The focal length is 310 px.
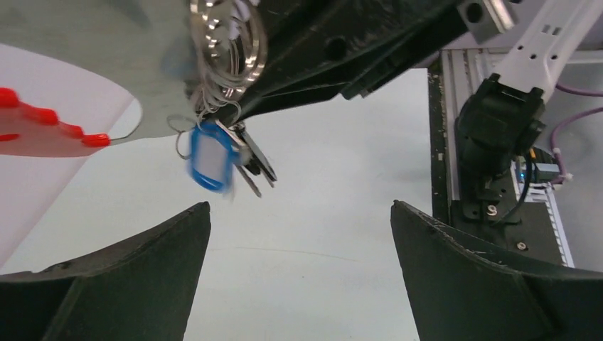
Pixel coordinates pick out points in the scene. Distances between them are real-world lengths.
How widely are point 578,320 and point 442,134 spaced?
52.0 centimetres

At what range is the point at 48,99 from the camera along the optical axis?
1.953 ft

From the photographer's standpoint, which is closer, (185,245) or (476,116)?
(185,245)

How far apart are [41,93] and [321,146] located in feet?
1.790

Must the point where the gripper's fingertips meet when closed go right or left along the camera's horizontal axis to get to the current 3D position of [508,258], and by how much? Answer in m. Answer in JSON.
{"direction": "right", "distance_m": 0.058}

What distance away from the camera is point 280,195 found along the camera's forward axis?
511mm

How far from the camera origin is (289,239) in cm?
45.8

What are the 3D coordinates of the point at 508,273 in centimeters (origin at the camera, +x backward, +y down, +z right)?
(-6.7, 2.3, 4.5)

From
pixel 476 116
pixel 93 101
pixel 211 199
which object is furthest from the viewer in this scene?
pixel 93 101

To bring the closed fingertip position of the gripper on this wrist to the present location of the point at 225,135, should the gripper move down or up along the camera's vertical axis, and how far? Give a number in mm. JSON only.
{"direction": "up", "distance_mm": 35}

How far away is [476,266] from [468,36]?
68.6cm

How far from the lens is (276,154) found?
0.567 metres

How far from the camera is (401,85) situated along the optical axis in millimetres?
619

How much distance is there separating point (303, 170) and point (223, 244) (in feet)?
0.590

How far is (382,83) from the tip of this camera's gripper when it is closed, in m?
0.075

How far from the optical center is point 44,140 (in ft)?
0.369

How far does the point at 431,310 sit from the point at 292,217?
383 mm

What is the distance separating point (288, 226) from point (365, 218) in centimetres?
11.7

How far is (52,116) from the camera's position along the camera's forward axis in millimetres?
105

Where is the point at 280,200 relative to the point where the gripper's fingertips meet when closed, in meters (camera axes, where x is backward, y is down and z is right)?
(-0.354, 0.030, -0.036)

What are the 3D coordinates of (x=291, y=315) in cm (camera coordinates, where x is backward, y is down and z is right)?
(-39.1, 18.6, -1.6)

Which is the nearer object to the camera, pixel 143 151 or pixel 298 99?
pixel 298 99

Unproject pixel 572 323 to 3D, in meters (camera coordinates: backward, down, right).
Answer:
(-0.053, 0.027, 0.047)

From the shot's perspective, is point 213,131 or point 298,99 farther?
point 298,99

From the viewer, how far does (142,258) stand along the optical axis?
8.5 centimetres

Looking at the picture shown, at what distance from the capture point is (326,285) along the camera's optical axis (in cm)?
40.6

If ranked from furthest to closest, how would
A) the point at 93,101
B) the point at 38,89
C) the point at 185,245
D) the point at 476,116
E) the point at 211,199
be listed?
the point at 93,101, the point at 38,89, the point at 211,199, the point at 476,116, the point at 185,245
